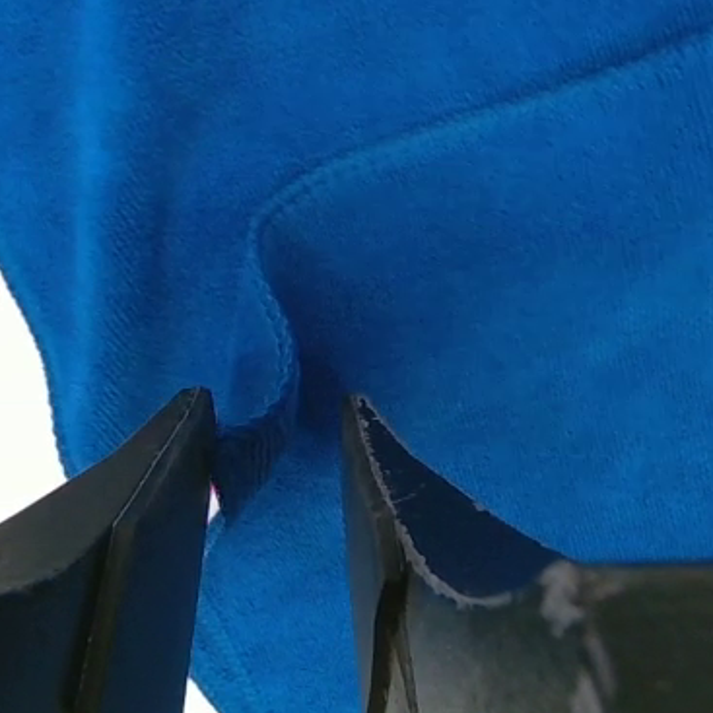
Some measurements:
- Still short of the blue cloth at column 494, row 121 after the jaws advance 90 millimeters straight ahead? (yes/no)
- no
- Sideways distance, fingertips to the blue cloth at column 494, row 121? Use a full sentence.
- The lateral shift required before the jaws line up with the blue cloth at column 494, row 121 is 4.2 centimeters right.
